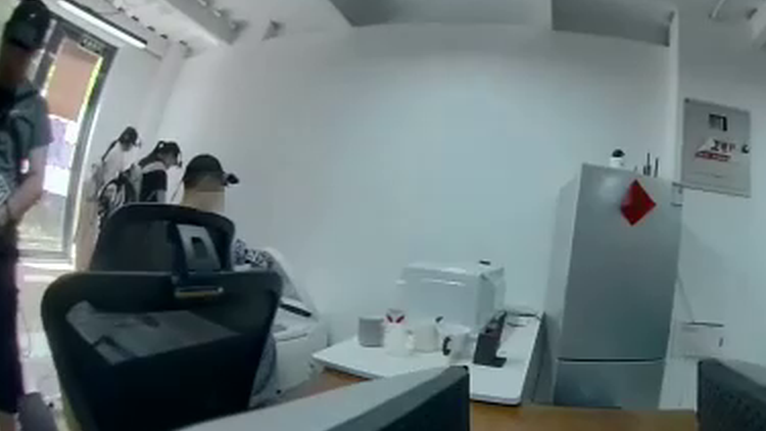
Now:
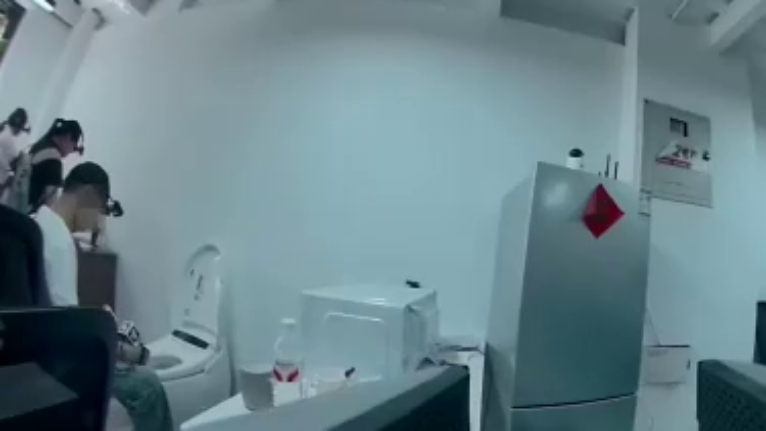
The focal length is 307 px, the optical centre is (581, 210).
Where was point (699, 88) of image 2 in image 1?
[739, 84]
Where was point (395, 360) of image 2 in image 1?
[471, 317]
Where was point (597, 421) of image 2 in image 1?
[629, 379]
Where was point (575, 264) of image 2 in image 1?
[613, 249]
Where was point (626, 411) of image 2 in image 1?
[655, 374]
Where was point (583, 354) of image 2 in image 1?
[618, 321]
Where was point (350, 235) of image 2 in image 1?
[433, 224]
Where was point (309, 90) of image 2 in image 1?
[393, 105]
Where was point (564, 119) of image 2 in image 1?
[610, 120]
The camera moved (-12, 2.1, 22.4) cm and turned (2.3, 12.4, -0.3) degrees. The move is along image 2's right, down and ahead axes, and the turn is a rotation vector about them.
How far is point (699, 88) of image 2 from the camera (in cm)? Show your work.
Same point in image 1: (739, 84)
Lens distortion: too large to triangulate
Depth ≈ 177.4 cm
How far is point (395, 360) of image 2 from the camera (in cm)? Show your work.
Same point in image 1: (471, 317)
Lens distortion: too large to triangulate
Depth ≈ 65.0 cm
